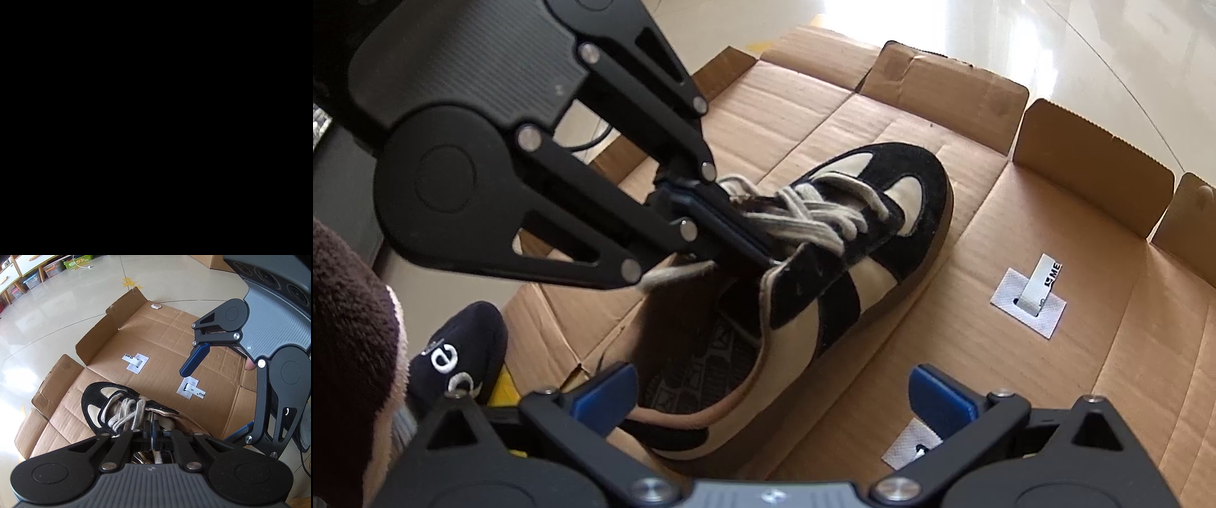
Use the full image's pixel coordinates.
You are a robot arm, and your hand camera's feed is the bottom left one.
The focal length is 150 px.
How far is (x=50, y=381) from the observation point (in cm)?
26.3

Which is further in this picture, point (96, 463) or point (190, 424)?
point (190, 424)

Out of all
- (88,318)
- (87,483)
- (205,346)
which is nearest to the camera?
(87,483)

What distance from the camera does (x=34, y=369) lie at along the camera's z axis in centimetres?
32.2

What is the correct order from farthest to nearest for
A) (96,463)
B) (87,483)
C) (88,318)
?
1. (88,318)
2. (96,463)
3. (87,483)

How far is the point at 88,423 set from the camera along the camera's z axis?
0.22 m

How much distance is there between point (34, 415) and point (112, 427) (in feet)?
0.74

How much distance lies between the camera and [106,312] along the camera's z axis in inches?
12.32

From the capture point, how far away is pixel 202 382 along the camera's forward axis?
10.96 inches

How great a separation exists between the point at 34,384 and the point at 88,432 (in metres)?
0.23

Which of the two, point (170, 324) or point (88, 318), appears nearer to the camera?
point (170, 324)

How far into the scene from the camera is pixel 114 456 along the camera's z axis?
0.07 meters

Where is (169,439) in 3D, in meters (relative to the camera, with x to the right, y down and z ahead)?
(0.015, 0.040, 0.109)

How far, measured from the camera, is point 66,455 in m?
0.06

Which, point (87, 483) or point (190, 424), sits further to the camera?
point (190, 424)

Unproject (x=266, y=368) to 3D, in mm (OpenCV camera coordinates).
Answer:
(93, -16, 88)

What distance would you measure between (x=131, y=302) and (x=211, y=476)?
421 millimetres

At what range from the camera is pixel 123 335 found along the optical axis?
13.19 inches

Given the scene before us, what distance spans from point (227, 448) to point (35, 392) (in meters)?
0.42

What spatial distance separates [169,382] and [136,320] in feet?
0.65

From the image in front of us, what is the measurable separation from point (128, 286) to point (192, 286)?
0.826 feet

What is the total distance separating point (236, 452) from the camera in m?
0.06

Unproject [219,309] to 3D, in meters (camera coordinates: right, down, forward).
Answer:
(0.078, -0.091, 0.135)
